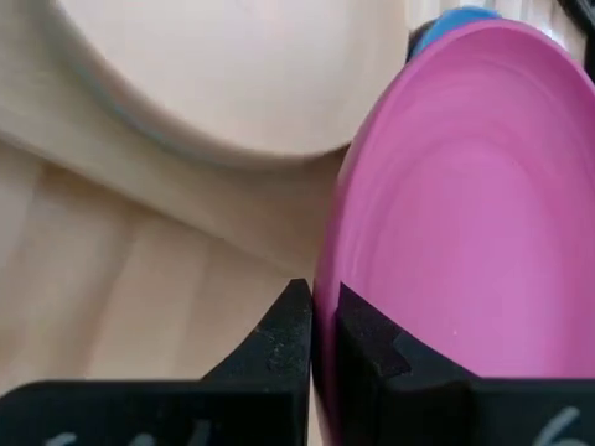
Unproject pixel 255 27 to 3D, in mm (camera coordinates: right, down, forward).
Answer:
(-18, -87, 177)

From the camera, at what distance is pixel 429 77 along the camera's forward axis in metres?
0.14

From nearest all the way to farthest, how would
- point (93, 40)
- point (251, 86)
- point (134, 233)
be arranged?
1. point (93, 40)
2. point (251, 86)
3. point (134, 233)

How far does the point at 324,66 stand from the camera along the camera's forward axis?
19.6cm

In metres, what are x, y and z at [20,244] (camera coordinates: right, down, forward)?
(-0.122, 0.009, 0.171)

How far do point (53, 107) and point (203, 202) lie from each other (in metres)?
0.07

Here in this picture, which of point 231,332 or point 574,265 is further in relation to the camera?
point 231,332

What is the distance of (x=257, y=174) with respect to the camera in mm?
206

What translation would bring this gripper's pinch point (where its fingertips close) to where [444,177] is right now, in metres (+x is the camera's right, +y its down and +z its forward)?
(0.048, -0.036, 0.040)

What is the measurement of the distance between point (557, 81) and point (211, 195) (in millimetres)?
155

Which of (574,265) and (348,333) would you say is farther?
(574,265)

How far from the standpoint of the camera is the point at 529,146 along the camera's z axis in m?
0.17

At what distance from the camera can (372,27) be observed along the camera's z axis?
0.709ft

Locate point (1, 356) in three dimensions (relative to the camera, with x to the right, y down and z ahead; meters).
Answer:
(-0.126, 0.057, 0.165)

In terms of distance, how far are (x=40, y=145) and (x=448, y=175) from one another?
0.16 m

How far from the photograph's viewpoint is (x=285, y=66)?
0.602ft

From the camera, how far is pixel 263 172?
208mm

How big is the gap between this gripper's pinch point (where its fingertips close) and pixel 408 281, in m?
0.04

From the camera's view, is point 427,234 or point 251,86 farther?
point 251,86

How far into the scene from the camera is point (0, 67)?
0.14 meters

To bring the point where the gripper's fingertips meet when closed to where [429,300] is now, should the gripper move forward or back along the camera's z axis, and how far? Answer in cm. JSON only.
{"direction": "forward", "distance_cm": 3.3}

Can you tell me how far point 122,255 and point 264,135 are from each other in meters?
0.10

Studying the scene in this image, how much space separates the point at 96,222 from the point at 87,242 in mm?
10

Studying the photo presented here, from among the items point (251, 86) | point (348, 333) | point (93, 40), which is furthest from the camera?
point (251, 86)

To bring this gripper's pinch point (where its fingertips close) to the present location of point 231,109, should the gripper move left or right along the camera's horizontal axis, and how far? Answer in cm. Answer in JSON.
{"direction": "left", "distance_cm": 3.3}

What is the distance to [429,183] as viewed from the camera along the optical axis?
146 millimetres

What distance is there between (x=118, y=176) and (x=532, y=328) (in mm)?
185
